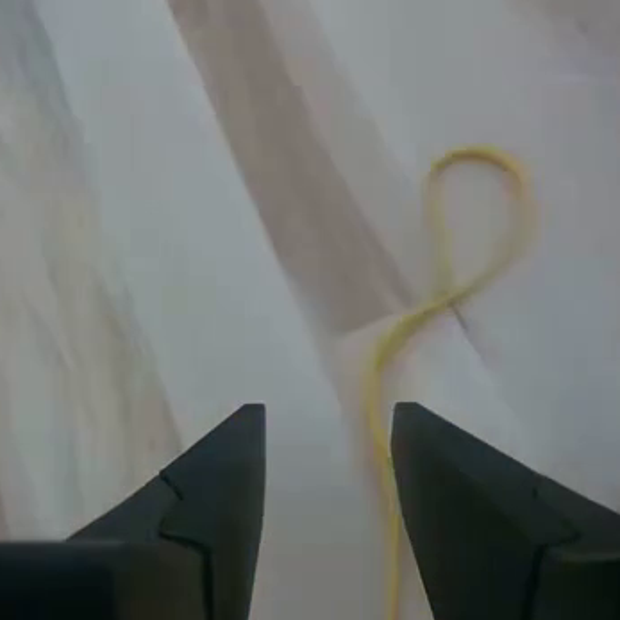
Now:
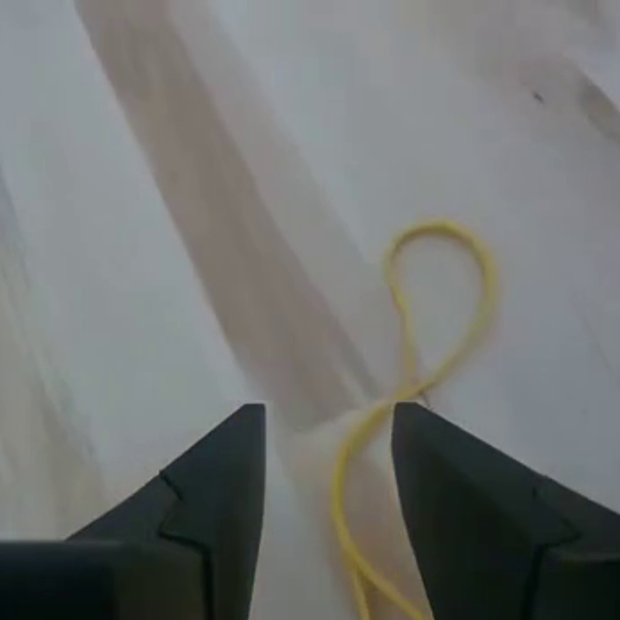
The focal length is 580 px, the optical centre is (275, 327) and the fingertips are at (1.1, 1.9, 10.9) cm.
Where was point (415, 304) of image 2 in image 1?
[452, 224]
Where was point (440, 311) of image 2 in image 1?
[475, 231]
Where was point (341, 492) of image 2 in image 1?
[374, 388]
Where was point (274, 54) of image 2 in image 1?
out of view
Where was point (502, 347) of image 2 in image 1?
[531, 266]
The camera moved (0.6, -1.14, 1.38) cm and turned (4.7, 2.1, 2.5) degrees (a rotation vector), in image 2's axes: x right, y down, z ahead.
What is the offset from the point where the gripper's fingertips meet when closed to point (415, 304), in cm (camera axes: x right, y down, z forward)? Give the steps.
Same point in image 1: (452, 224)
Lens distortion: small
With the camera's turn undone = (452, 224) rotated by (-4.7, -2.1, -2.5) degrees = (424, 266)
Shift in y = 266 − 304 = -38 px
Pixels from centre = 266 − 327 = -61 px
Depth = (focal length × move down − pixels from centre × move ahead) ÷ shift = (580 × (-1.14) − (-61) × 1.38) ÷ (-38) = (-661.2 − (-84.18)) ÷ (-38) = -577.02 ÷ (-38) = 15.2 cm
Right of the camera = (x − centre x) × depth ÷ focal length = (415 − 275) × 15.2 ÷ 580 = 3.7 cm
Down from the camera = (y − centre y) × depth ÷ focal length = (304 − 327) × 15.2 ÷ 580 = -0.6 cm
From the fingertips = (right, down, depth) − fingertips = (3.7, -0.6, 15.2) − (1.1, 1.9, 10.9) = (2.6, -2.5, 4.3) cm
Is that point where the fingertips would close? no
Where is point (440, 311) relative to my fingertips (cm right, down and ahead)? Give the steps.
Same point in image 1: (475, 231)
Lens distortion: small
With the camera's turn undone = (475, 231) rotated by (-4.7, -2.1, -2.5) degrees = (446, 272)
Shift in y = 272 − 311 = -39 px
Pixels from centre = 272 − 327 = -55 px
Depth = (focal length × move down − pixels from centre × move ahead) ÷ shift = (580 × (-1.14) − (-55) × 1.38) ÷ (-39) = (-661.2 − (-75.9)) ÷ (-39) = -585.3 ÷ (-39) = 15.0 cm
Right of the camera = (x − centre x) × depth ÷ focal length = (440 − 275) × 15.0 ÷ 580 = 4.3 cm
Down from the camera = (y − centre y) × depth ÷ focal length = (311 − 327) × 15.0 ÷ 580 = -0.4 cm
From the fingertips = (right, down, depth) − fingertips = (4.3, -0.4, 15.0) − (1.1, 1.9, 10.9) = (3.2, -2.3, 4.1) cm
Is that point where the fingertips would close? no
